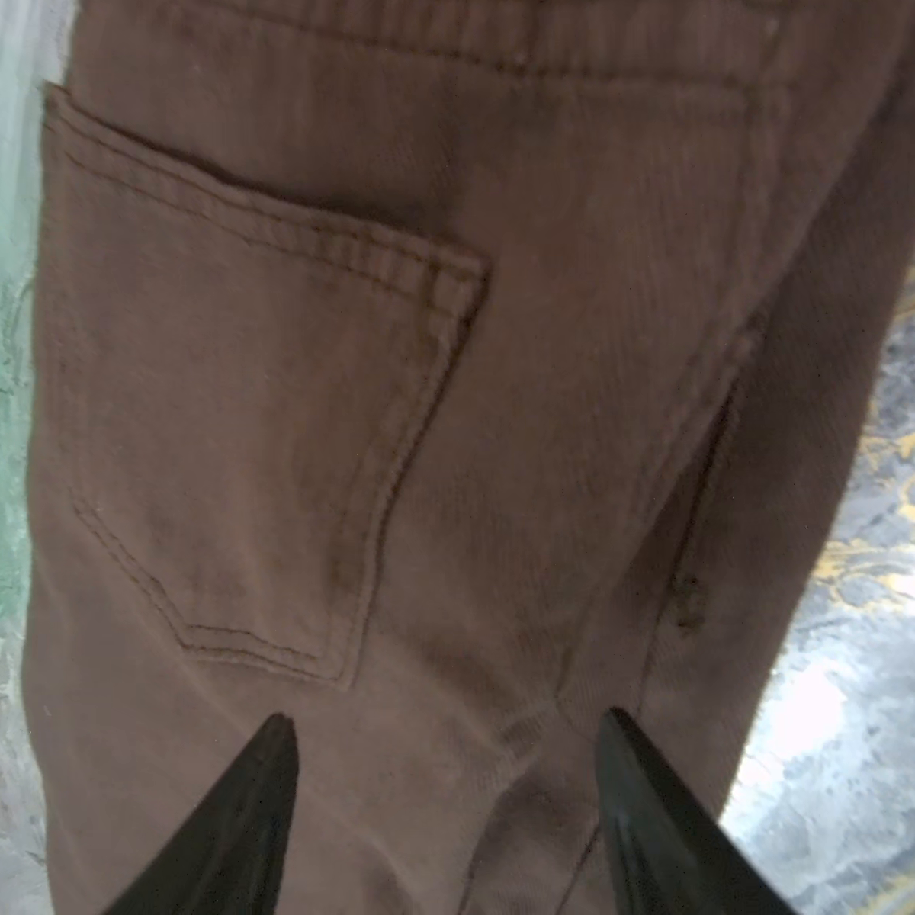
Fingertips: closer than 12 centimetres to the back pocket? Reply YES or NO.
Answer: YES
Using the camera on my hand, how far up or down is the trousers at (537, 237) from where I point?
Answer: up by 7.9 centimetres
What forward advance puts the fingertips level with the trousers?
Answer: 2.5 centimetres
